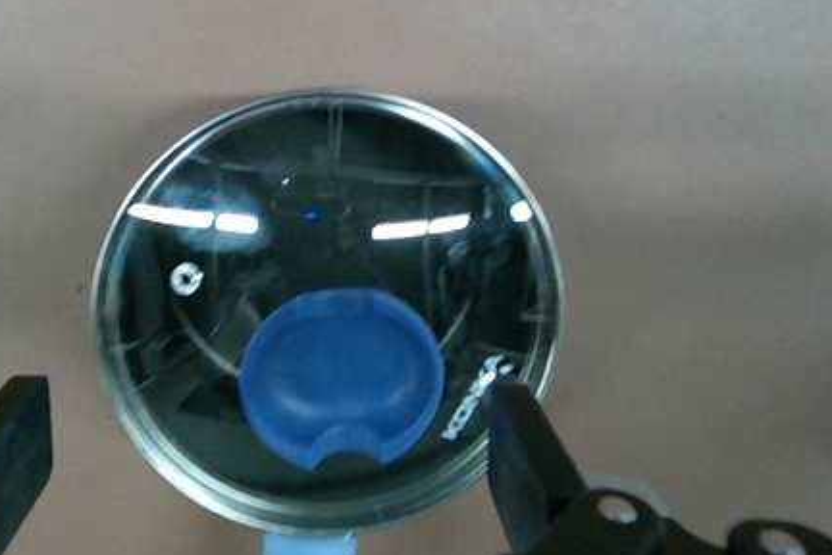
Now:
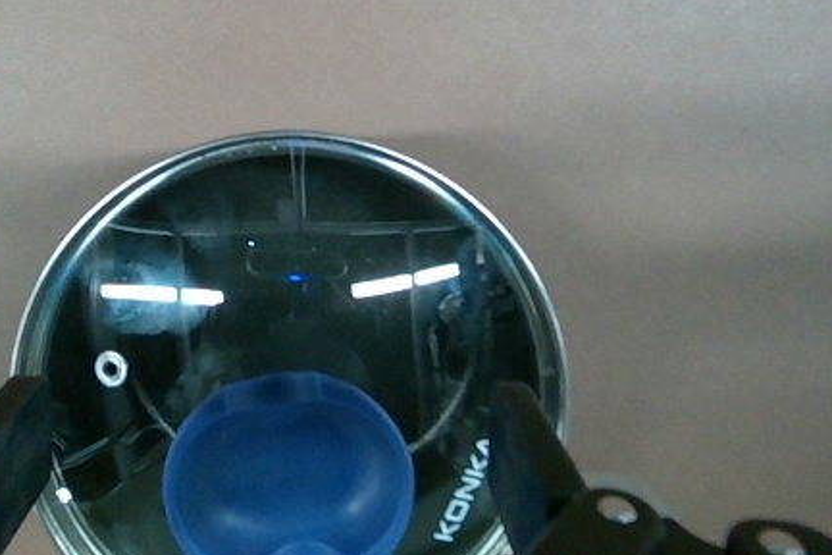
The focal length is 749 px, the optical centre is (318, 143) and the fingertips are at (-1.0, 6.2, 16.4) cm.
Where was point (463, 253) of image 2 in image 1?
[473, 206]
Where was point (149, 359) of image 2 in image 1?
[216, 274]
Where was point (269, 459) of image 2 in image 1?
[324, 357]
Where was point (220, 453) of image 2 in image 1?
[284, 352]
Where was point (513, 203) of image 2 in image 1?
[518, 164]
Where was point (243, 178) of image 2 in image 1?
[285, 125]
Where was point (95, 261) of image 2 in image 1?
[173, 188]
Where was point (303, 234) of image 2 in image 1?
[333, 177]
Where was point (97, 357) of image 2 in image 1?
[173, 269]
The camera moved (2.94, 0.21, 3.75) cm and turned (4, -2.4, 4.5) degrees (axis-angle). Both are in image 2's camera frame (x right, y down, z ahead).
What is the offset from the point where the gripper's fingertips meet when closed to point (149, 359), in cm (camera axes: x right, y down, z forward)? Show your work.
In image 1: (216, 274)
Lens distortion: small
Without the rotation = (216, 274) rotated by (-4, 2.4, -4.5) degrees = (259, 334)
Shift in x = 259 − 149 = 110 px
Pixels from centre = 259 − 318 = -59 px
Depth = (focal length × move right − pixels from centre × move ahead) / shift = (749 × 2.94 − (-59) × 3.75) / 110 = (2202.06 − (-221.25)) / 110 = 2423.31 / 110 = 22.0 cm
Right of the camera = (x − centre x) × depth / focal length = (149 − 318) × 22.0 / 749 = -5.0 cm
Down from the camera = (y − centre y) × depth / focal length = (359 − 143) × 22.0 / 749 = 6.3 cm
Offset = (right, down, depth) − fingertips = (-5.0, 6.3, 22.0) − (-1.0, 6.2, 16.4) = (-4.0, 0.1, 5.6) cm
Between the fingers? no
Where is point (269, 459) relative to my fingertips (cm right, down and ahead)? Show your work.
In image 1: (324, 357)
Lens distortion: small
Without the rotation = (324, 357) rotated by (-4, 2.4, -4.5) degrees = (375, 413)
Shift in x = 375 − 269 = 106 px
Pixels from centre = 375 − 318 = 57 px
Depth = (focal length × move right − pixels from centre × move ahead) / shift = (749 × 2.94 − 57 × 3.75) / 106 = (2202.06 − 213.75) / 106 = 1988.31 / 106 = 18.8 cm
Right of the camera = (x − centre x) × depth / focal length = (269 − 318) × 18.8 / 749 = -1.2 cm
Down from the camera = (y − centre y) × depth / focal length = (459 − 143) × 18.8 / 749 = 7.9 cm
Offset = (right, down, depth) − fingertips = (-1.2, 7.9, 18.8) − (-1.0, 6.2, 16.4) = (-0.2, 1.7, 2.4) cm
Between the fingers? no
